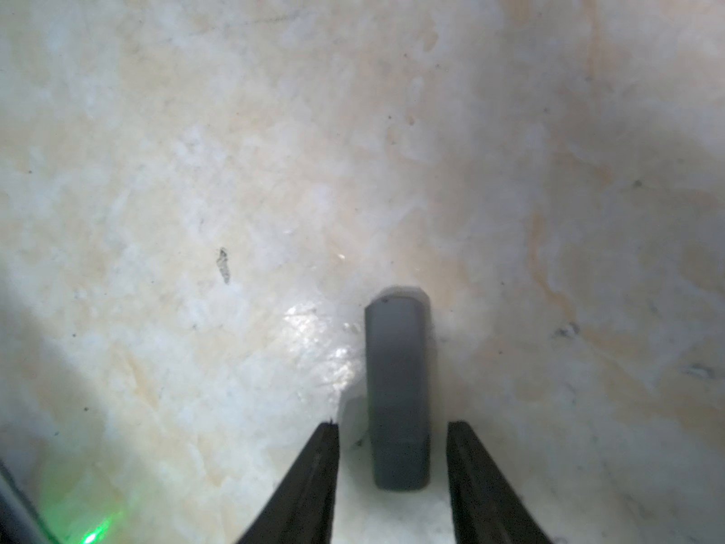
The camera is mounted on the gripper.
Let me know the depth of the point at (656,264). around 8.3 cm
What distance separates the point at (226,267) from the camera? around 10.7 cm
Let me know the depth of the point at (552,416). around 8.9 cm
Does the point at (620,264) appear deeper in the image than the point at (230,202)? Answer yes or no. no
